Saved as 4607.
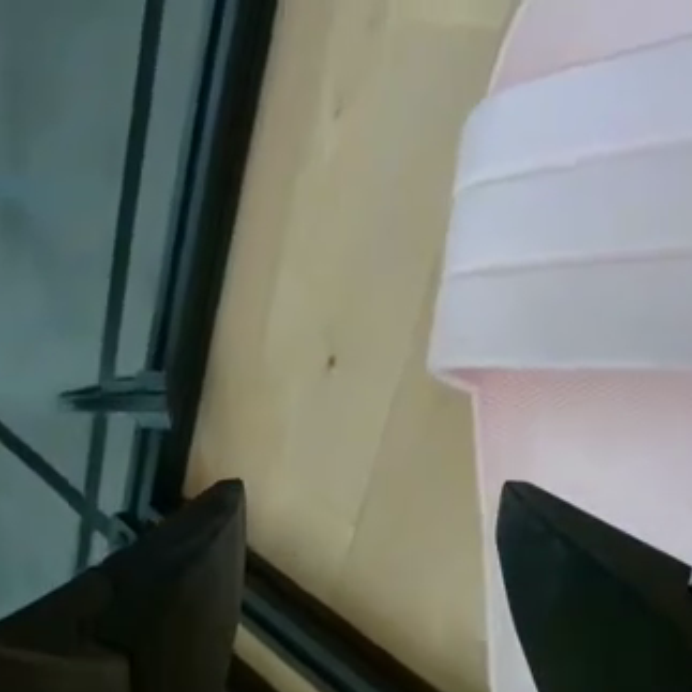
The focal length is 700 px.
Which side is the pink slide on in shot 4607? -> right
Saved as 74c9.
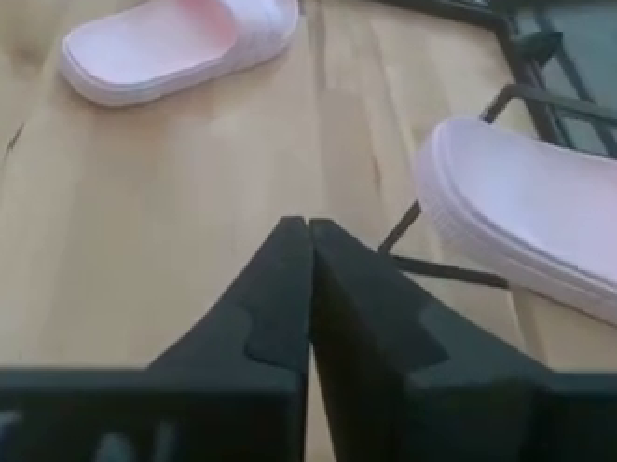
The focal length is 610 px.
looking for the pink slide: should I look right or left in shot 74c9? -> left
